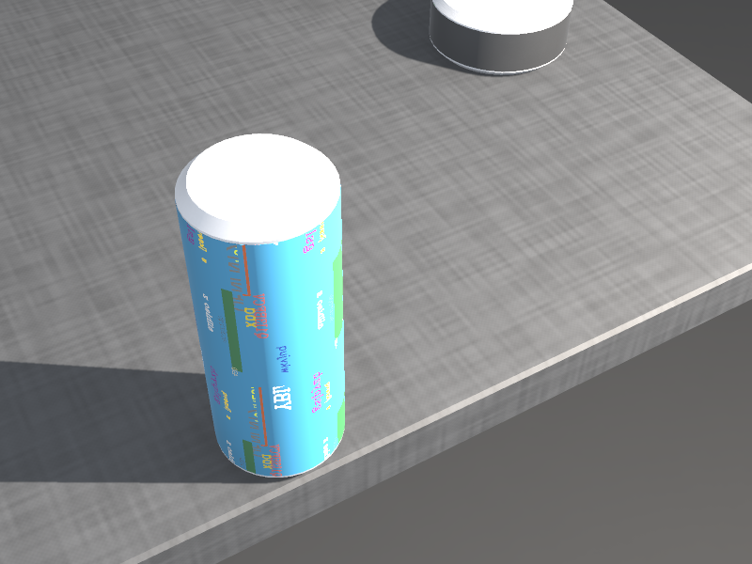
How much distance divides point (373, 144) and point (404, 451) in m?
0.194

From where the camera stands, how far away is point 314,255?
31.8cm

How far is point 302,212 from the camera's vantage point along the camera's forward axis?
0.308 meters

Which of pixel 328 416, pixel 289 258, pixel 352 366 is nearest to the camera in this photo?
pixel 289 258

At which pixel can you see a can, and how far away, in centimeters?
[267, 298], 32.1 centimeters

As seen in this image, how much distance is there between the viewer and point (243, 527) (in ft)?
1.298

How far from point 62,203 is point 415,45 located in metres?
0.239

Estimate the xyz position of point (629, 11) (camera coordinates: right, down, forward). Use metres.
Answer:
(0.611, -0.651, 2.418)

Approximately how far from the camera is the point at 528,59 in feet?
1.932

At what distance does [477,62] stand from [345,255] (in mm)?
172

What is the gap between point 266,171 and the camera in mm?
321

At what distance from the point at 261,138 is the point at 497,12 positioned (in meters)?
0.292

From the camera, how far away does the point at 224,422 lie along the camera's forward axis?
1.247ft

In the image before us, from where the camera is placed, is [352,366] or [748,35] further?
[748,35]

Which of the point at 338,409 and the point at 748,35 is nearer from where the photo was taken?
the point at 338,409

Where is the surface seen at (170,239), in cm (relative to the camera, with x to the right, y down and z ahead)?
(-10.1, -2.1, 49.5)

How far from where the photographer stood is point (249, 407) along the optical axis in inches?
14.27

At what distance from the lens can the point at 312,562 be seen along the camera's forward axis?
4.528ft
